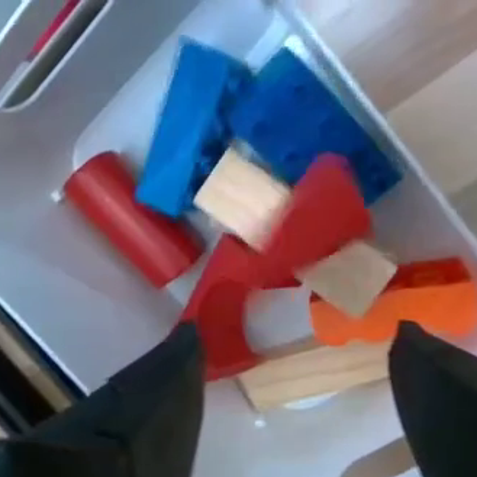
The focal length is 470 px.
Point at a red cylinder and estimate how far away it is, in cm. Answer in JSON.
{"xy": [129, 218], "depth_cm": 20.1}
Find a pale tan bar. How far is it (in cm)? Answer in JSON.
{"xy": [313, 373], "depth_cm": 21.6}
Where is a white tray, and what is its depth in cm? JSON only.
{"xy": [2, 203], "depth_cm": 17.6}
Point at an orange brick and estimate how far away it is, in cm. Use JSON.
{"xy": [421, 296], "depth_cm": 17.5}
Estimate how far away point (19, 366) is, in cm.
26.9
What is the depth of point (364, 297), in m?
0.17
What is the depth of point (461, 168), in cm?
19.4
